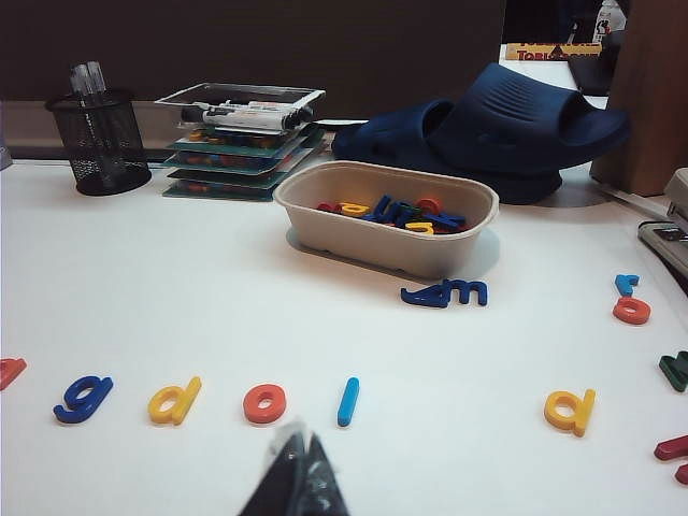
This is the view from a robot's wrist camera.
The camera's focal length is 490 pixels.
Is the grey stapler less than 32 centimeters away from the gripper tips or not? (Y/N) N
